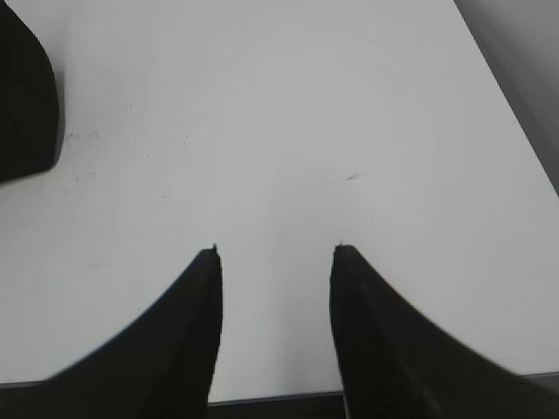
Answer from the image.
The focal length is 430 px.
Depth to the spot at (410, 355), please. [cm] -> 7.0 centimetres
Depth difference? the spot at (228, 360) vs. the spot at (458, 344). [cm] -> 23.7 centimetres
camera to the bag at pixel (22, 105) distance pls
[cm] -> 38.1 centimetres
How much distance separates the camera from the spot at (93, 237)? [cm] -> 37.2 centimetres
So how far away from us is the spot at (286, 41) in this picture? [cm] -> 50.6 centimetres
